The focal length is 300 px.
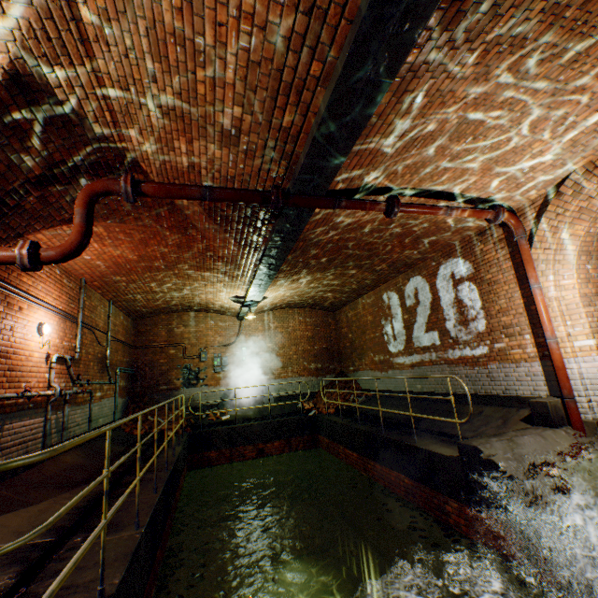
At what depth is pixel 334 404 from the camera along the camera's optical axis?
1273 centimetres

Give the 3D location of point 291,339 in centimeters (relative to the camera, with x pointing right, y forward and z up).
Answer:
(-34, 1452, -197)

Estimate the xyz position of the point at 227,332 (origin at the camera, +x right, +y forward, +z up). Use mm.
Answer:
(-3295, 13781, -1529)

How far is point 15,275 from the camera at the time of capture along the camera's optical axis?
198 inches

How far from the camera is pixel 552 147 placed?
4723 mm

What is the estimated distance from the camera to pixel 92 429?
7965 millimetres

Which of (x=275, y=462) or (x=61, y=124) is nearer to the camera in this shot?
(x=61, y=124)

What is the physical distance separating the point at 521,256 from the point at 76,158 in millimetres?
7494

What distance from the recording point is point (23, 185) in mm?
3715

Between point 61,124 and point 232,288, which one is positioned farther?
point 232,288

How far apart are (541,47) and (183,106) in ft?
13.2

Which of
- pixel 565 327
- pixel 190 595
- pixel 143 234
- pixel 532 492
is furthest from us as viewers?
pixel 190 595

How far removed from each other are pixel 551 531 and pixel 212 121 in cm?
637

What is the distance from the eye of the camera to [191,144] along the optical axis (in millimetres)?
4039

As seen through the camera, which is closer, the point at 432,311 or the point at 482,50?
the point at 482,50

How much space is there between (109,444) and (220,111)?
3.68 m

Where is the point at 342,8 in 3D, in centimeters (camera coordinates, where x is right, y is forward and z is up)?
(36, 246, 239)

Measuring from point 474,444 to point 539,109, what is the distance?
4900mm

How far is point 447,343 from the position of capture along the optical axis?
811 centimetres

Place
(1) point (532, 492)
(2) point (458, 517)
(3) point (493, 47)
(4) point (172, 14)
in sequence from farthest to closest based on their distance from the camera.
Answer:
1. (2) point (458, 517)
2. (1) point (532, 492)
3. (3) point (493, 47)
4. (4) point (172, 14)

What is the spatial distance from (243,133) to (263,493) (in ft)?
36.7

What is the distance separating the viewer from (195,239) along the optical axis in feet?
22.1

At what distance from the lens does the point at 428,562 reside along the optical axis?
18.8ft
